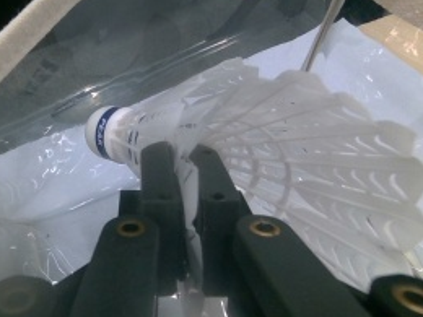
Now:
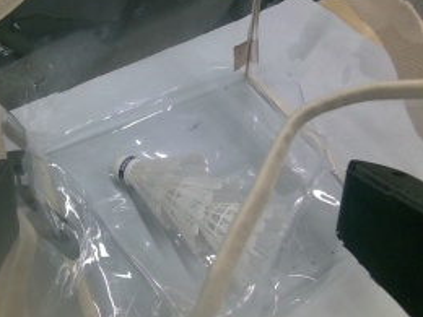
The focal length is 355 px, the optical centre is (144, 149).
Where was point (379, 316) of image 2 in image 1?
out of view
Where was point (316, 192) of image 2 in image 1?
hidden
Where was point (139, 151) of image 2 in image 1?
hidden
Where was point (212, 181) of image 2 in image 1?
hidden
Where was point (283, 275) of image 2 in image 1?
out of view
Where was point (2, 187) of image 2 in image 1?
on the gripper
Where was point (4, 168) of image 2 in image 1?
on the gripper
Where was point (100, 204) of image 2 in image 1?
hidden
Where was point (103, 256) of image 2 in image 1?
out of view
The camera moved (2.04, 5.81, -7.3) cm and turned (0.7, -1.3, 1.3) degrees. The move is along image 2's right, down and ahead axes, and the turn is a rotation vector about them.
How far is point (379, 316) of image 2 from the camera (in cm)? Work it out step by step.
Same point in image 1: out of view, so can't triangulate
Depth ~ 24.1 cm
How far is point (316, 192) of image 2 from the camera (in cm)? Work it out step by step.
Same point in image 1: hidden, so can't triangulate
Depth ~ 29.8 cm
